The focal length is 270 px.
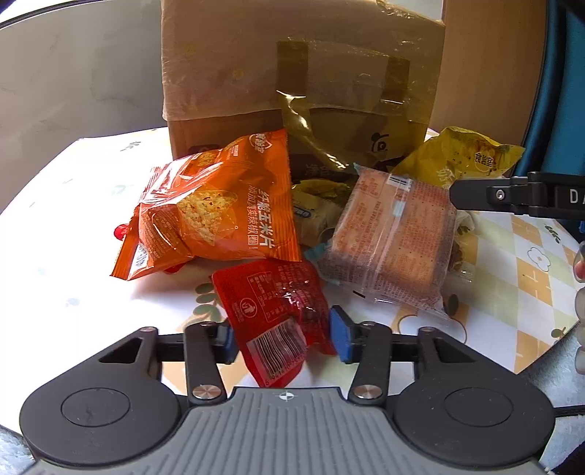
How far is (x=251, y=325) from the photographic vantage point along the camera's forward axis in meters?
0.119

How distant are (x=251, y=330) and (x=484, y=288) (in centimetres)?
19.6

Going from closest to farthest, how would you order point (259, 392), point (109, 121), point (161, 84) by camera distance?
point (259, 392)
point (109, 121)
point (161, 84)

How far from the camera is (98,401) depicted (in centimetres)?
4.6

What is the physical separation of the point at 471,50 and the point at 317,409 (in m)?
0.773

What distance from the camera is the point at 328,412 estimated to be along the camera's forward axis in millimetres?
52

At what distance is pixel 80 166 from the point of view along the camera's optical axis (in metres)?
0.312

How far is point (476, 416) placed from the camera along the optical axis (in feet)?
0.135

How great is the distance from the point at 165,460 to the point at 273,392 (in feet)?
0.106

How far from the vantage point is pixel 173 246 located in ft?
0.570

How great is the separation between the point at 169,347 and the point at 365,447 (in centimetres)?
7.6

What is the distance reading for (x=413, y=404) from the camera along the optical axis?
5.0 centimetres

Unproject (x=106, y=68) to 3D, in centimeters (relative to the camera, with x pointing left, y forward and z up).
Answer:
(77.3, 78.8, 74.8)

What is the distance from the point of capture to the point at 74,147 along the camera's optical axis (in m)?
0.380

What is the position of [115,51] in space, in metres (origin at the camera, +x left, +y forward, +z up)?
(0.746, 0.777, 0.832)

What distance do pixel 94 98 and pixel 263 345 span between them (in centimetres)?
124.9

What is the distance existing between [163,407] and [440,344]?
8.8 cm

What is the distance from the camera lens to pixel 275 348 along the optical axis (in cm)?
12.3

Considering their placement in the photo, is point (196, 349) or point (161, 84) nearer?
point (196, 349)

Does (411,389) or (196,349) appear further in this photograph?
(196,349)

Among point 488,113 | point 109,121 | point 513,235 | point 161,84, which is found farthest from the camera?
point 161,84

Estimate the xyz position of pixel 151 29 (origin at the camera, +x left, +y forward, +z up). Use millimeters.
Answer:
(645, 864, 1009)
